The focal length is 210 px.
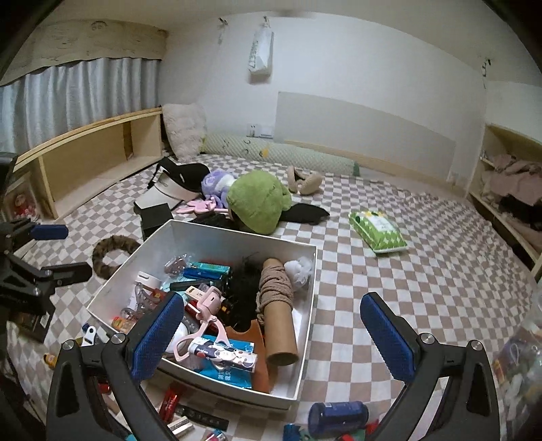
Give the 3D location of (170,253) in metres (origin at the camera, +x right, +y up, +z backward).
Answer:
(-0.226, -0.045, -0.422)

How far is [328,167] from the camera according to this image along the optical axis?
1056mm

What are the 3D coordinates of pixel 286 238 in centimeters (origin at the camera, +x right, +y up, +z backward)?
(3.8, -1.4, -57.7)

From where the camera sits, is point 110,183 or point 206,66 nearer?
point 110,183

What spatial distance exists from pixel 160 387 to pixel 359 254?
1.802 ft

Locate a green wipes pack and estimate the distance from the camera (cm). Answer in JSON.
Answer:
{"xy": [378, 231], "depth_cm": 54.0}

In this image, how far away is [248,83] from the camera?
1003 mm

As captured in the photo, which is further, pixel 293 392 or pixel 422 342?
pixel 293 392

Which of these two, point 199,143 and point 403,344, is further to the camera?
point 199,143

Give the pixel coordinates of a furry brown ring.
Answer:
(113, 254)

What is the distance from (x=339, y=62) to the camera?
0.82 m

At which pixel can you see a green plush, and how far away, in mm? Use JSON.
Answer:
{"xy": [257, 200], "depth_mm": 523}

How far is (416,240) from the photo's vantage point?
604 mm

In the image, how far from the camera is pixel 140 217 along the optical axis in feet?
1.92

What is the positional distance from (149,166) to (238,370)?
108.6 cm

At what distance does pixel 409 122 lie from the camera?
2.957 feet

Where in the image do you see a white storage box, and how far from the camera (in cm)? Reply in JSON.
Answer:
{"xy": [305, 339], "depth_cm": 22.1}

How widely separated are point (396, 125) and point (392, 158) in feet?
0.69

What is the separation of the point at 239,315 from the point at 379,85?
126.5cm

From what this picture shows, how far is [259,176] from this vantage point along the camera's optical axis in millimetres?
557

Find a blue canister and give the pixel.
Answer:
[339,416]

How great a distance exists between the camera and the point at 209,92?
1068 millimetres

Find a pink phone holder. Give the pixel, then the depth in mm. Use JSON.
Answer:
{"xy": [210, 305], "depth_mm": 267}
